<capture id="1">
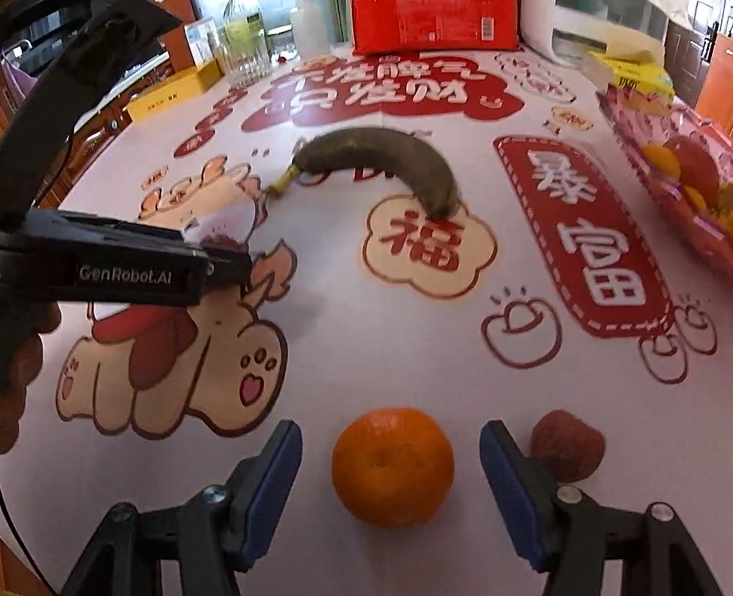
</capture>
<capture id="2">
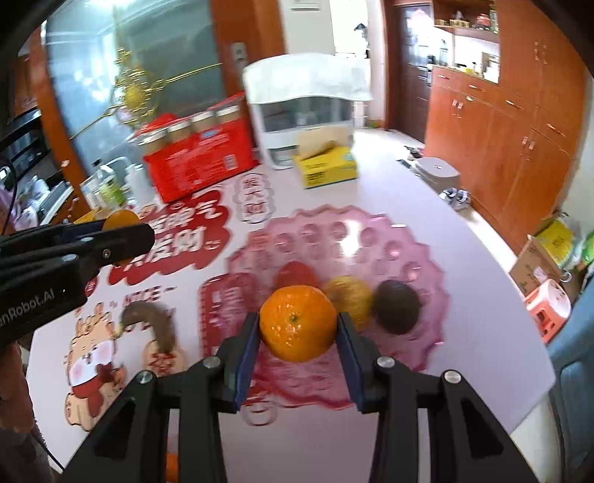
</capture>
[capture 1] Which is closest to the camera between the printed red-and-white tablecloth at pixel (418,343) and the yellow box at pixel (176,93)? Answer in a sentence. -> Comparing the printed red-and-white tablecloth at pixel (418,343) with the yellow box at pixel (176,93), the nearer to the camera is the printed red-and-white tablecloth.
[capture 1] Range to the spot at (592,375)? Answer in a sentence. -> The estimated depth of the spot at (592,375) from the camera is 0.141m.
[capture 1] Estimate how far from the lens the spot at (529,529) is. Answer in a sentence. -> From the lens, the spot at (529,529) is about 0.059m away.
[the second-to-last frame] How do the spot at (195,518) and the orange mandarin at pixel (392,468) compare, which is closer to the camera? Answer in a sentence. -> Depth-wise, of the spot at (195,518) and the orange mandarin at pixel (392,468), the nearer is the spot at (195,518).
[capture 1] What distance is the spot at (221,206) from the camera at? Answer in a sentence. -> As far as I can tell, the spot at (221,206) is 0.258m from the camera.
